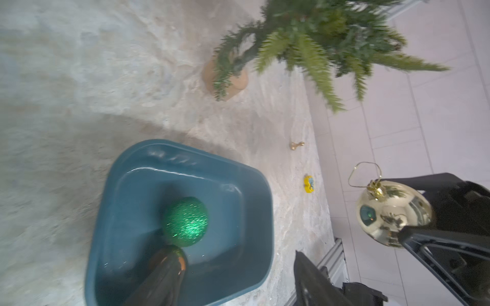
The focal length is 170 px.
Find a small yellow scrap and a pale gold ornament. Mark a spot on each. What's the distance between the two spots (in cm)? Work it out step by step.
Small yellow scrap: pixel (309, 184), depth ≈ 53.9 cm
Pale gold ornament: pixel (392, 212), depth ≈ 16.4 cm
Offset in the image plane ≈ 8.0 cm
Depth offset = 53.9 - 16.4 = 37.5 cm
Total distance = √(offset in the image plane² + depth offset²) = √(8.0² + 37.5²) = 38.3 cm
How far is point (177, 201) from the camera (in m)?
0.218
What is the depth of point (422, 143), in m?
0.542
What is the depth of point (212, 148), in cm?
31.0
